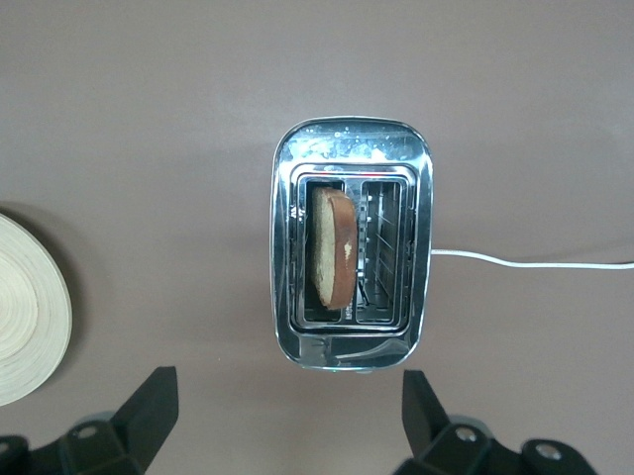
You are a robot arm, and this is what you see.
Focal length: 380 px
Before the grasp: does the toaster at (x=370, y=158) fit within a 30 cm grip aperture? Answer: Yep.
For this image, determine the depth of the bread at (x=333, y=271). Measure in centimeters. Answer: 32.3 cm.
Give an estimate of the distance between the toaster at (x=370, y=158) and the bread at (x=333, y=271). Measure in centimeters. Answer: 11.1 cm.
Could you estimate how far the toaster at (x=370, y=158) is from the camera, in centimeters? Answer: 35.2 cm.
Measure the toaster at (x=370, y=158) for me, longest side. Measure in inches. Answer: 9.8 in.
